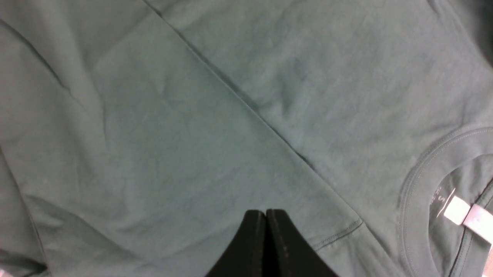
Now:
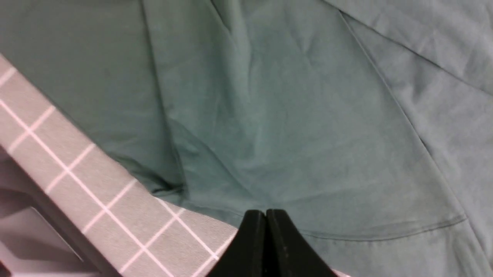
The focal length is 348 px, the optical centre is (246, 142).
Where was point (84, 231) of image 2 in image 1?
out of view
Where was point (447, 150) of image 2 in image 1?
[330, 158]
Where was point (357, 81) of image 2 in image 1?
[221, 112]
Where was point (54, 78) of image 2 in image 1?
out of view
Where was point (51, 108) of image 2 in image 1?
out of view
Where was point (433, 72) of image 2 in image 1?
[297, 85]
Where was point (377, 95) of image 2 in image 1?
[245, 121]
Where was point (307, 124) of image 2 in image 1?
[180, 165]
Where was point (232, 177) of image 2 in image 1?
[112, 239]
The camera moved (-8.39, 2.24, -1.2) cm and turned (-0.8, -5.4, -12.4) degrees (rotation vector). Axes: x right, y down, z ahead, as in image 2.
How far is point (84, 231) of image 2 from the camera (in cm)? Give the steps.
Match in image 1: out of view, so can't triangulate
Estimated depth ≈ 31.0 cm
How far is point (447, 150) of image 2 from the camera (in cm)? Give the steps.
Match in image 1: (330, 158)
Lens distortion: small
Corrected for the turn = (330, 158) rotated by (0.8, 5.4, 12.4) degrees = (360, 175)
Disparity in x = 360 - 447 = -87 px
Pixels from centre = 360 - 246 = 114 px
Depth = (focal length × move right - pixels from centre × move ahead) / disparity = (348 × (-8.39) - 114 × (-1.2)) / (-87) = (-2919.72 - (-136.8)) / (-87) = -2782.92 / (-87) = 32.0 cm
